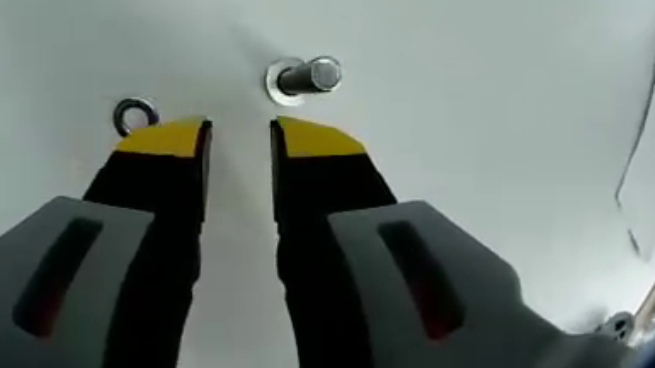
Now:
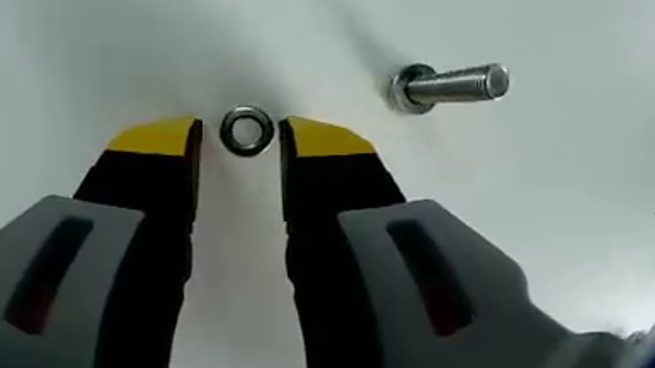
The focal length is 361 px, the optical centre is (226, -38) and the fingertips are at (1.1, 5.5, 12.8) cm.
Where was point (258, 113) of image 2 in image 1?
[146, 103]
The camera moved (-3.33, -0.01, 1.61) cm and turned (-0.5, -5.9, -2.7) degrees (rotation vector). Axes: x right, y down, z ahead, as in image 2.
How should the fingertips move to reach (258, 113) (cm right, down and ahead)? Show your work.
Same point in image 1: (146, 103)
Lens distortion: too large to triangulate
Depth: about 12.4 cm
Right of the camera: about 1.2 cm
Down from the camera: about 5.5 cm
Offset = (right, down, depth) - fingertips = (1.2, 5.5, 12.4) - (1.1, 5.5, 12.8) = (0.1, 0.0, -0.4) cm
Would the fingertips close on that exact spot? yes
